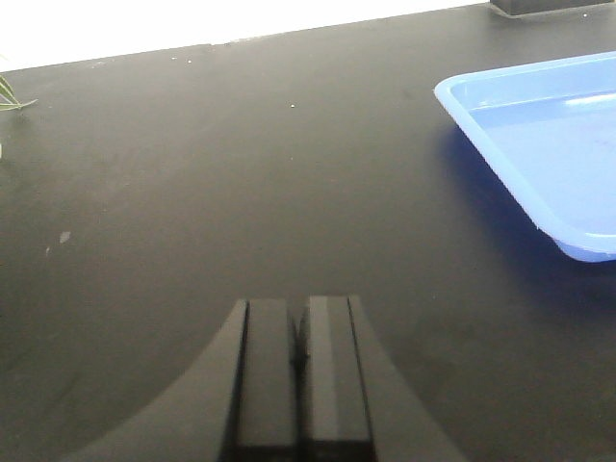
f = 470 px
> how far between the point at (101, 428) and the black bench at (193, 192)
I'd say 20.4 centimeters.
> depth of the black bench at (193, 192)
39.6 centimeters.
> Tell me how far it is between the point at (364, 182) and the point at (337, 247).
Looks like 7.9 centimeters.
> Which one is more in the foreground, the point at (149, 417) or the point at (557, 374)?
Going with the point at (149, 417).
